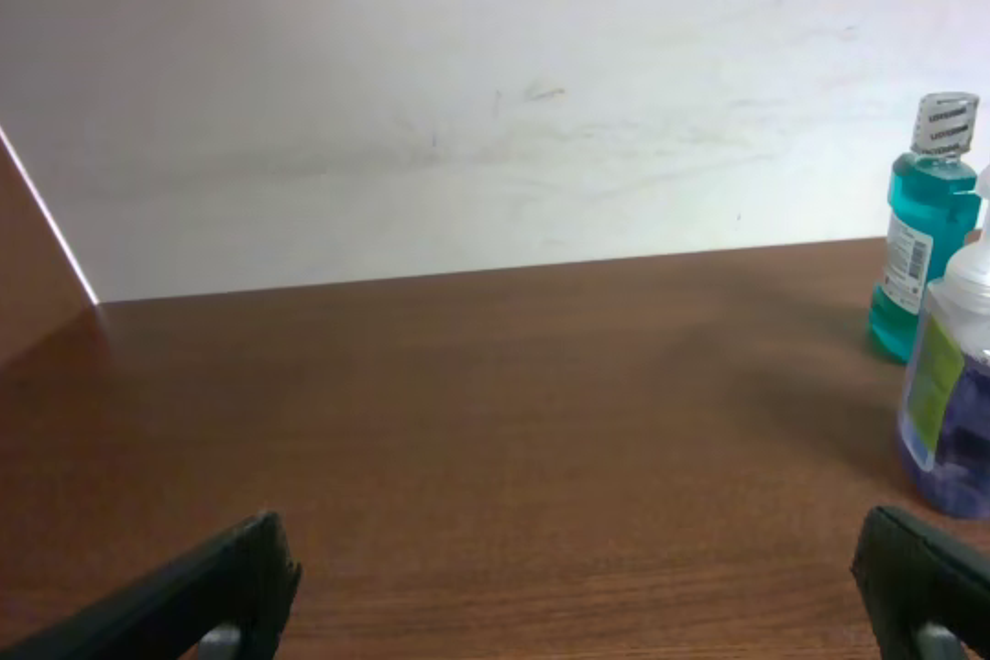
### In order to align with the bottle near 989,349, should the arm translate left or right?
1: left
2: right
2

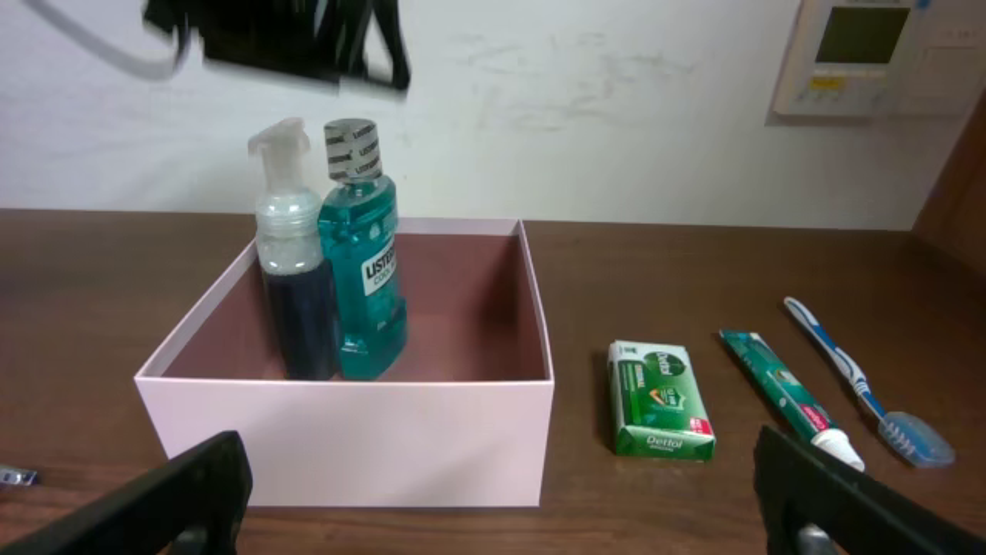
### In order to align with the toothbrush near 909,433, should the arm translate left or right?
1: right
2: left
1

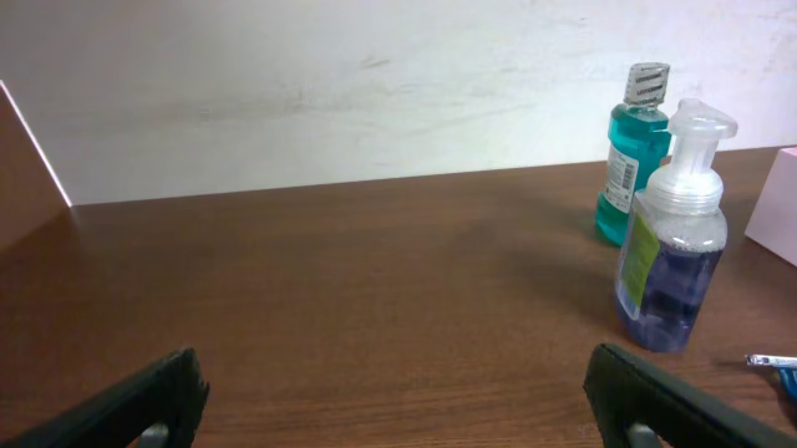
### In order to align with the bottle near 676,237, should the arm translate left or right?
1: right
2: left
1

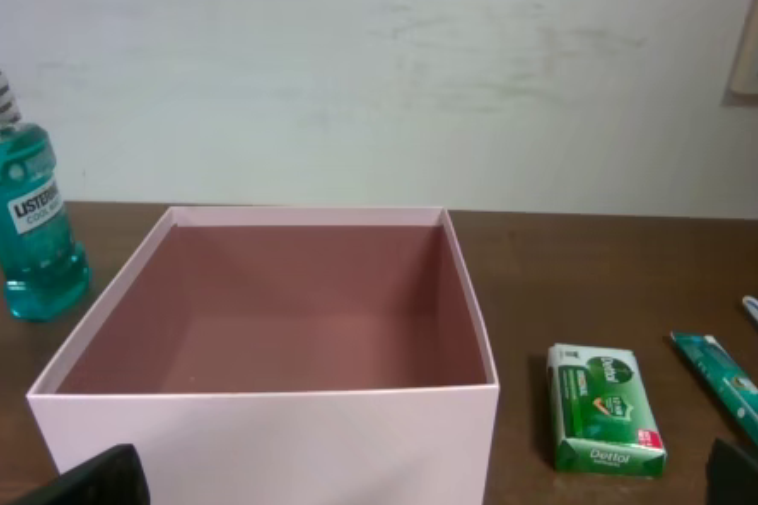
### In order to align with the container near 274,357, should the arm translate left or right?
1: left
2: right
1

